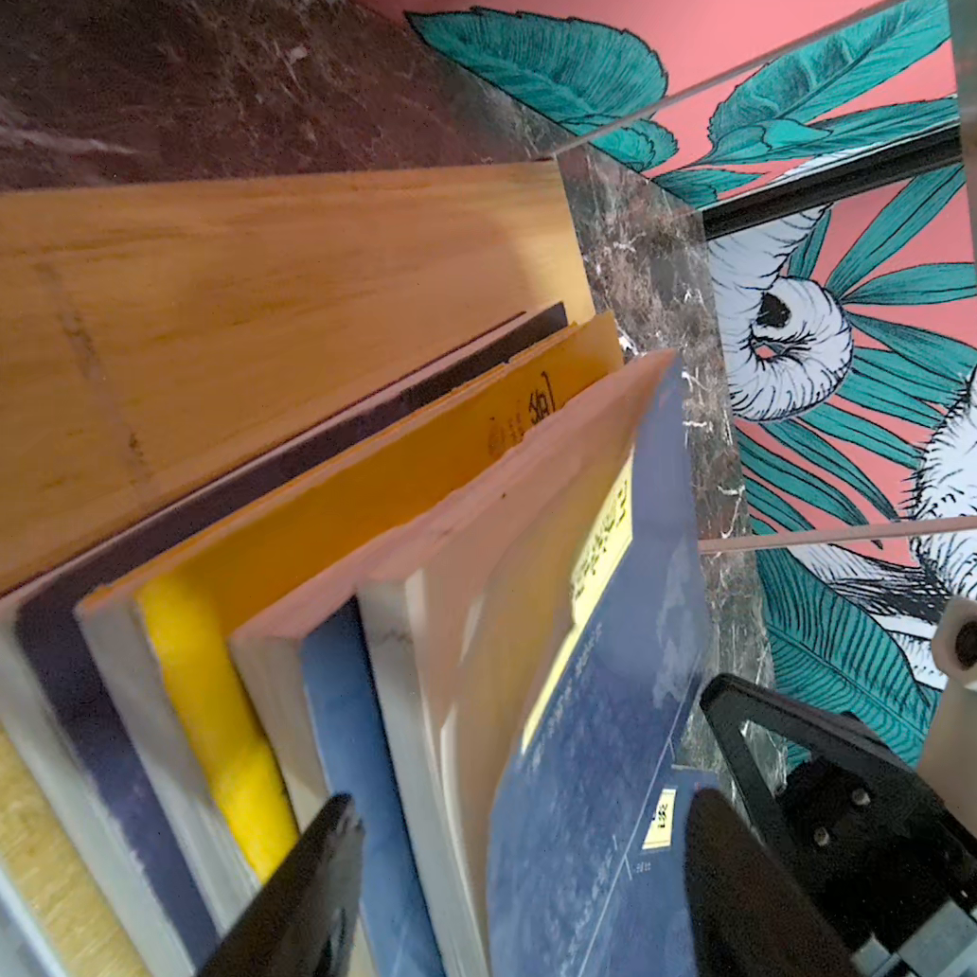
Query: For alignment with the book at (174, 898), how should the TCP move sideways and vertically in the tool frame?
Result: Translate 5.8 cm left and 2.4 cm down.
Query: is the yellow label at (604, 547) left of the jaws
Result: No
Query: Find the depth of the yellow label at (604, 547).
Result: I'd say 17.5 cm.
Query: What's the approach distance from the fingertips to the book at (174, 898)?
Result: About 0.6 cm, forward only.
